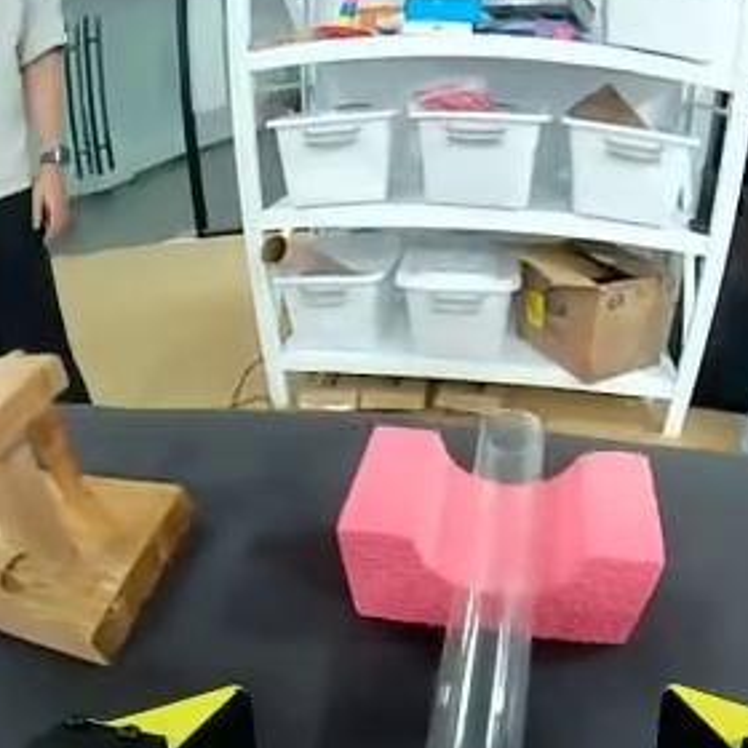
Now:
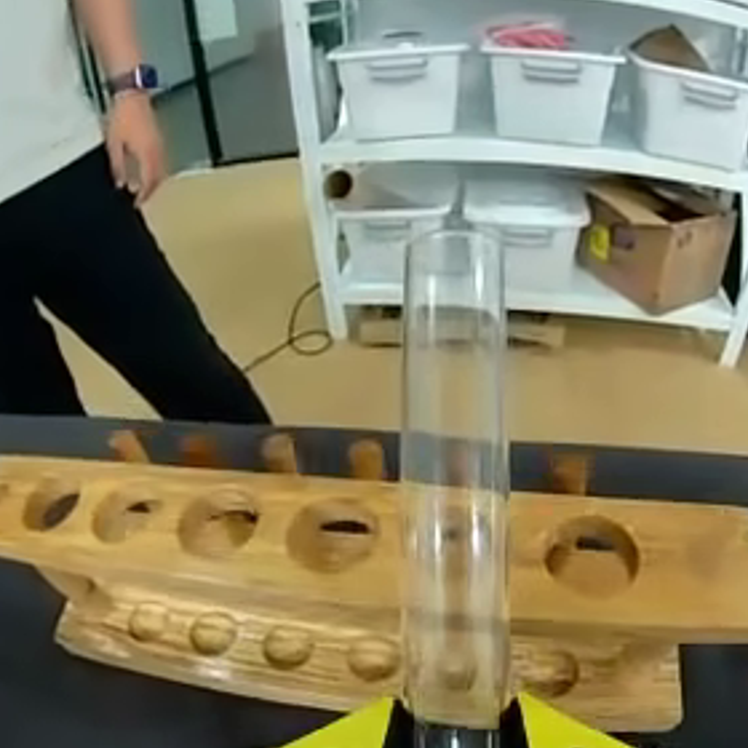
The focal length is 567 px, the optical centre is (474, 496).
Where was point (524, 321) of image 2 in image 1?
[461, 392]
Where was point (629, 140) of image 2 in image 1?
[559, 201]
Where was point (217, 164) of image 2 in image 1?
[202, 234]
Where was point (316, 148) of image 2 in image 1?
[258, 215]
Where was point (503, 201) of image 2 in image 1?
[436, 268]
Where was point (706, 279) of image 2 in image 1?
[645, 344]
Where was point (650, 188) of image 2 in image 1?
[586, 252]
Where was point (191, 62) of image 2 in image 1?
[183, 136]
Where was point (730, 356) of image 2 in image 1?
[674, 426]
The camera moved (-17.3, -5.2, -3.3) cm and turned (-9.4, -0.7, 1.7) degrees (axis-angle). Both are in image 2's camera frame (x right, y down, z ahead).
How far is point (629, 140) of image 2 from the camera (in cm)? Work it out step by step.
Match in image 1: (559, 201)
Lens distortion: too large to triangulate
Depth by eye ≈ 110.7 cm
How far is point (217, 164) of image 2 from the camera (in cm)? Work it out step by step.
Match in image 1: (202, 234)
Lens distortion: too large to triangulate
Depth by eye ≈ 268.7 cm
